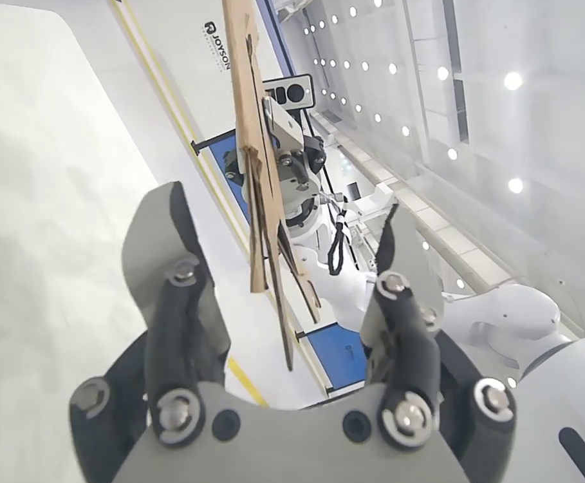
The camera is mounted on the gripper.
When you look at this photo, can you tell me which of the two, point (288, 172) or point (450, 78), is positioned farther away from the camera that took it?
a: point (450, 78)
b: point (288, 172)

a

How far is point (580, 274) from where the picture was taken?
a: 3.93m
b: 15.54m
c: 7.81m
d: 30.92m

a

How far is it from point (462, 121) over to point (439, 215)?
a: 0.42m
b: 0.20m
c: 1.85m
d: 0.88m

c

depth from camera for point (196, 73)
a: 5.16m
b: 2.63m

b

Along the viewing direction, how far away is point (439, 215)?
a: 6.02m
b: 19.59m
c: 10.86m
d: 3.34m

a

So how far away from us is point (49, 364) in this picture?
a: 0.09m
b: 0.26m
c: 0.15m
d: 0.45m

b

